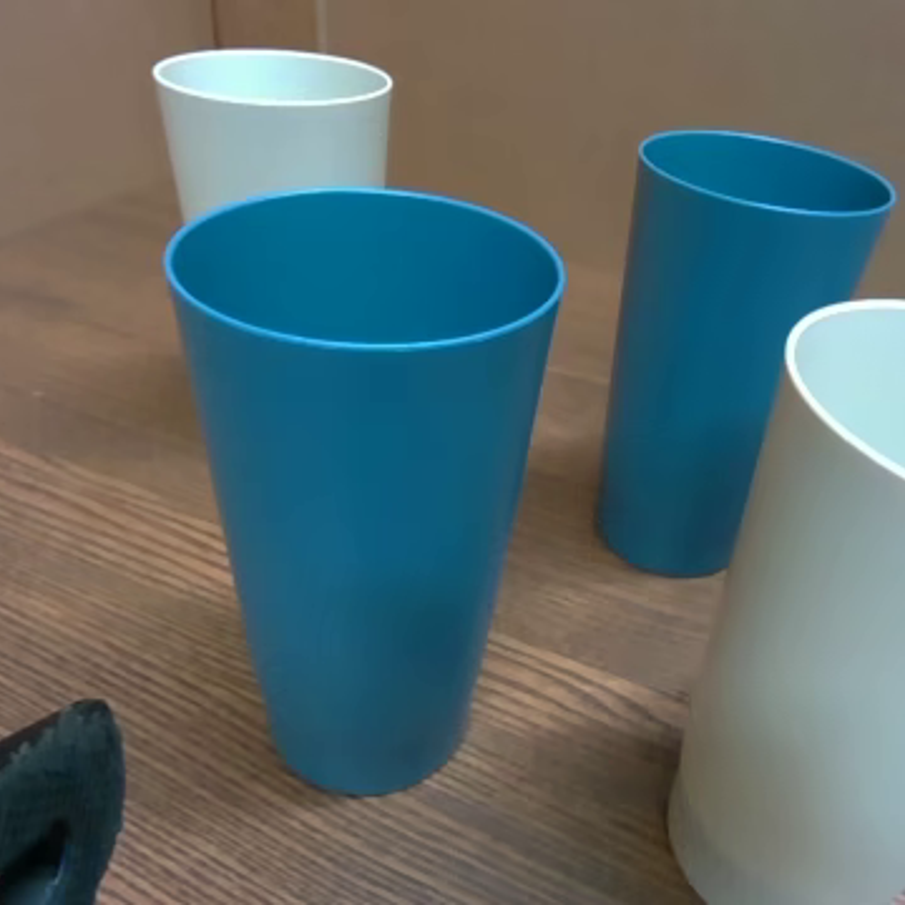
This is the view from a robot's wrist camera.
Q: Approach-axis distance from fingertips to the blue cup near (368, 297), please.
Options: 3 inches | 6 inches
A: 6 inches
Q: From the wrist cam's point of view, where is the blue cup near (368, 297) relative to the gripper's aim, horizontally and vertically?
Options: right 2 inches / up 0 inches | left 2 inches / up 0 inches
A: left 2 inches / up 0 inches
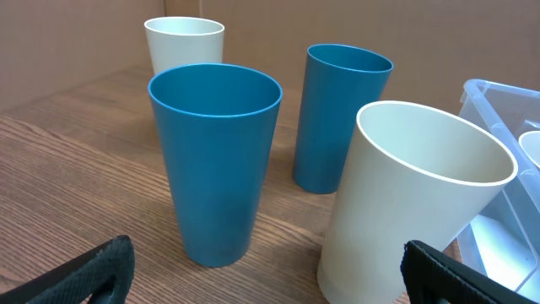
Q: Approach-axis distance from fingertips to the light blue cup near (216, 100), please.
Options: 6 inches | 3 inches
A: 6 inches
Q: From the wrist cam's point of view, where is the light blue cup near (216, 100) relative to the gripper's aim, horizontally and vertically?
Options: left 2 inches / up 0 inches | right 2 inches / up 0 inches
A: left 2 inches / up 0 inches
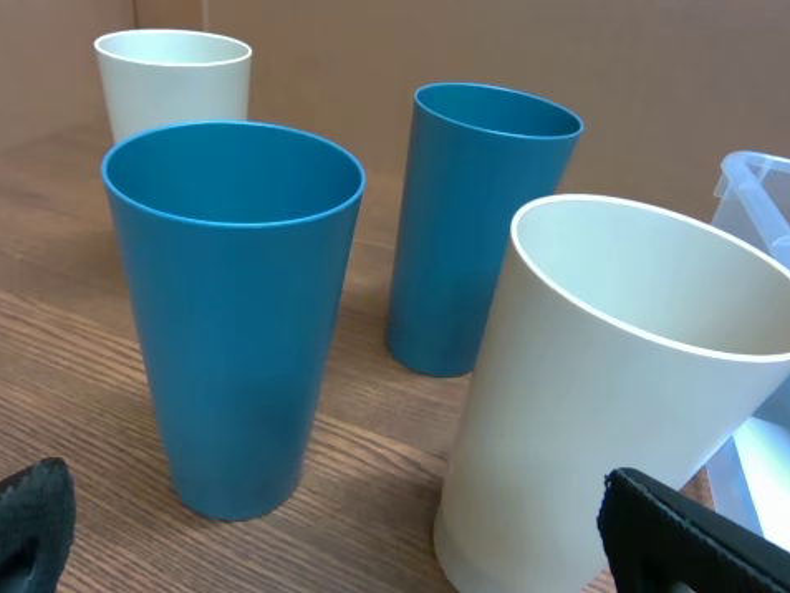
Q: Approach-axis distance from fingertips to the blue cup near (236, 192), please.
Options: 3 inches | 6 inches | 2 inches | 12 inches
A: 6 inches
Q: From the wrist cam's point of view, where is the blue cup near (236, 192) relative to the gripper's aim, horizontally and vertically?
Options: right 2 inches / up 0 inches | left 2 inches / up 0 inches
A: left 2 inches / up 0 inches
